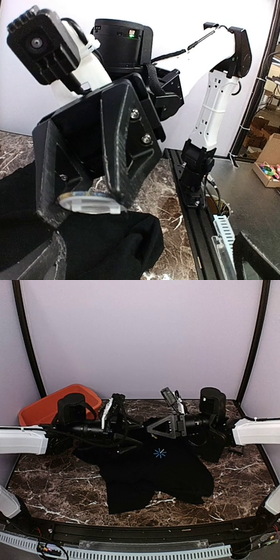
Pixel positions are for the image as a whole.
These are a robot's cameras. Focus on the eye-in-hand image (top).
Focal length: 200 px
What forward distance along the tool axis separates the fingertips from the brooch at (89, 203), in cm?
around 1.1 cm

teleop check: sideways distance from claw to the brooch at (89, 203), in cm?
left: 3.0 cm

